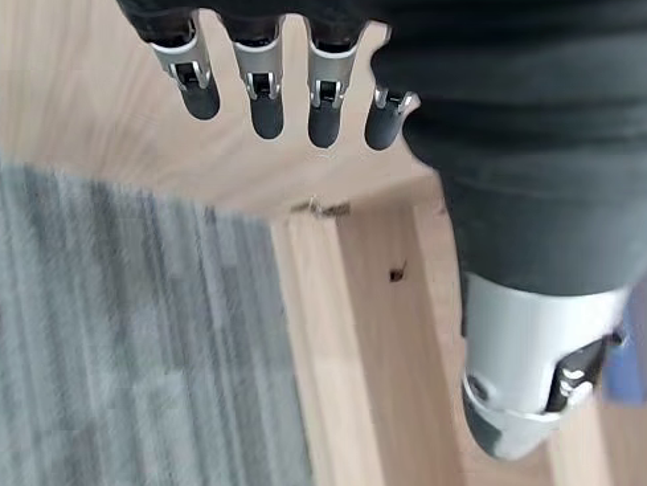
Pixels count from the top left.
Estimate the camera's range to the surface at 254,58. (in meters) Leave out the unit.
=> 0.136
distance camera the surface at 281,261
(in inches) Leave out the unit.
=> 28.6
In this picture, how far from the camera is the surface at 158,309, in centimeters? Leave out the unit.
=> 59.5
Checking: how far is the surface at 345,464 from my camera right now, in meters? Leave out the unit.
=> 0.715
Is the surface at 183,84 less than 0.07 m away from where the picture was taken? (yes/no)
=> No.
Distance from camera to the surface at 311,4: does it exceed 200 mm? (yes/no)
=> No.
